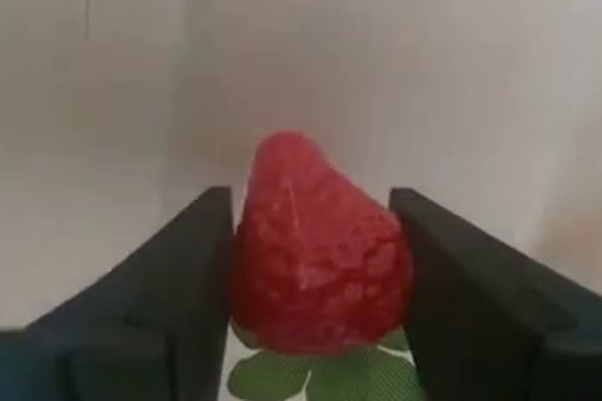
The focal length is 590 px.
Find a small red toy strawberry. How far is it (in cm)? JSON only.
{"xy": [320, 279], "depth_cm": 8.4}
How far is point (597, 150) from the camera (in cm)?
13.8
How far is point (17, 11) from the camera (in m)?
0.103
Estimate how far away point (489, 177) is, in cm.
13.5
